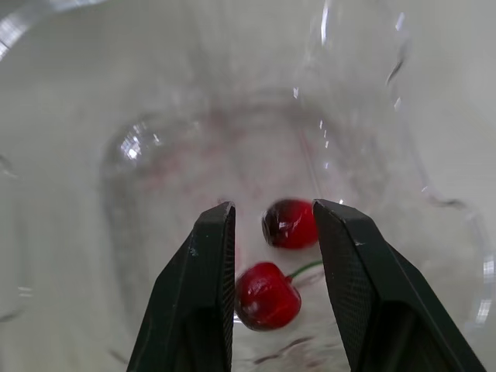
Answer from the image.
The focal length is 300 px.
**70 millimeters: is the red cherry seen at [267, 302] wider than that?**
Nope.

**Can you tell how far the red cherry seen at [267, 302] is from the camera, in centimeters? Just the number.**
13.5

